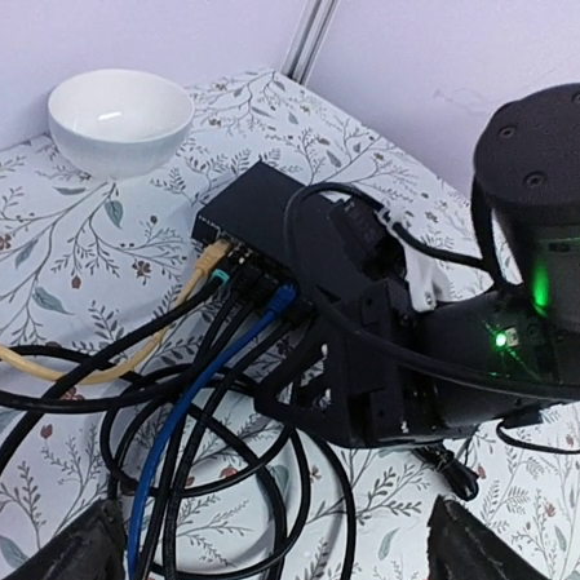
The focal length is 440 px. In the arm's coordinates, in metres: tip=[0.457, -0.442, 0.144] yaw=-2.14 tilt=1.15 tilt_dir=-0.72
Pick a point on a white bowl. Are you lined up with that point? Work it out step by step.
White bowl: pixel (119, 122)
Spot straight below the gripper: (194, 567)
Offset right in the image ≈ -0.109 m
Offset up in the image ≈ 0.323 m
Image right, in the arm's axes = (cos(yaw), sin(yaw)) = (cos(-2.14), sin(-2.14)) = (-0.539, -0.842)
Image up, in the arm's axes = (-sin(yaw), cos(yaw)) = (0.842, -0.539)
Move = offset right × image right + offset up × image up = -0.109 × (-0.539, -0.842) + 0.323 × (0.842, -0.539) = (0.331, -0.082) m
Target = tip + move = (0.457, -0.442) + (0.331, -0.082) = (0.788, -0.524) m
Length of the move = √(0.331² + (-0.082)²) = 0.341 m
Lined up (within 0.02 m)? 0.341 ≥ 0.02, so no
